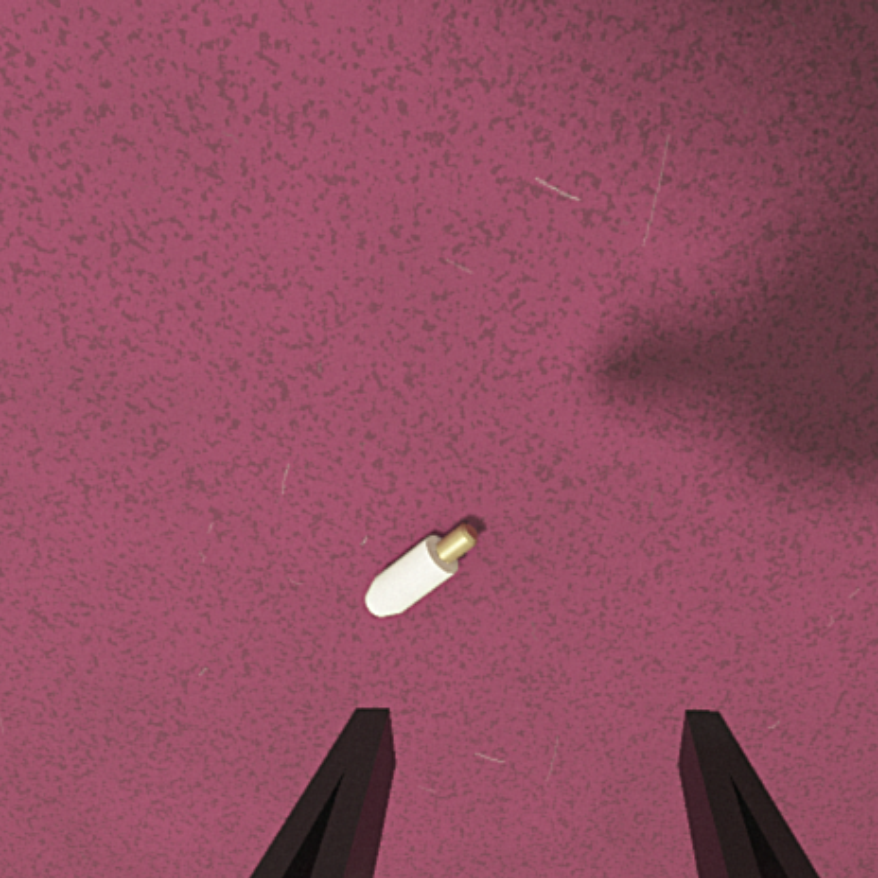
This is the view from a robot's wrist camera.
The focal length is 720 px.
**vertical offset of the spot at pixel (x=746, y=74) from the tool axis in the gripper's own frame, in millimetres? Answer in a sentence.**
Offset is 86 mm up.

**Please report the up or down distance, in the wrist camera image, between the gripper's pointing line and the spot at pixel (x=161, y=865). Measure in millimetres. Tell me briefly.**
A correction of 247 mm down.

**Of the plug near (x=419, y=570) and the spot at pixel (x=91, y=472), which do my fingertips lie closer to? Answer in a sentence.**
The closer one is the plug near (x=419, y=570).

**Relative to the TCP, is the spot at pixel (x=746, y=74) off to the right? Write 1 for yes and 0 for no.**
1

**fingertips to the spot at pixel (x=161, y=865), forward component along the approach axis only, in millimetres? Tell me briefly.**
About 143 mm, forward only.

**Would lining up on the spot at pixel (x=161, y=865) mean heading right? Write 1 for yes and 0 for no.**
0

